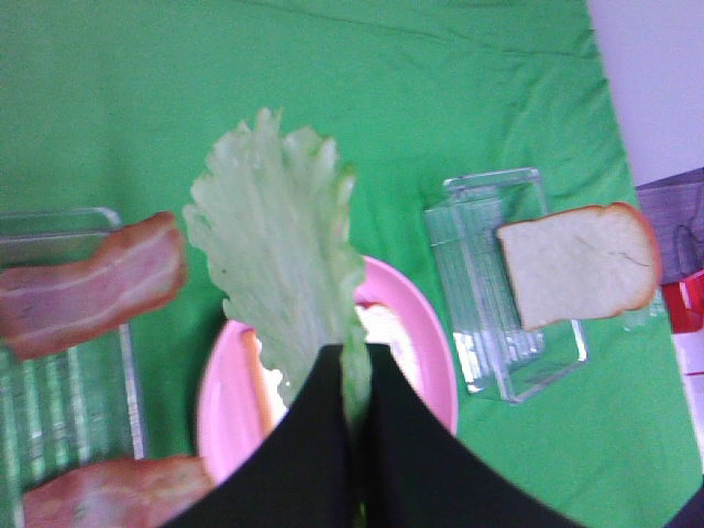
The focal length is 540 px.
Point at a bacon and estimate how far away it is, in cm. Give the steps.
Pixel: (55, 307)
Edge pixels: (82, 261), (108, 331)
Span in pixels = √((108 − 82)² + (331 − 261)²) = 75 px
Real span ≈ 4.2 cm
Distance = focal length × real span / span in pixels = 540 × 4.2 / 75 = 30.2 cm
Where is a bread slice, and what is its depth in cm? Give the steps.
Pixel: (585, 263)
Edge pixels: (511, 281), (657, 247)
Span in pixels = √((657 − 511)² + (281 − 247)²) = 150 px
Real span ≈ 13.5 cm
Distance = focal length × real span / span in pixels = 540 × 13.5 / 150 = 48.6 cm
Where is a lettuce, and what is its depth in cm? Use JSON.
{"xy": [267, 219], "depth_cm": 14.0}
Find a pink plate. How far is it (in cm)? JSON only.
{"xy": [228, 422], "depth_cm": 34.0}
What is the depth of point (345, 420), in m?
0.090
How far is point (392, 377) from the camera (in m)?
0.099
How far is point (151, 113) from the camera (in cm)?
35.7
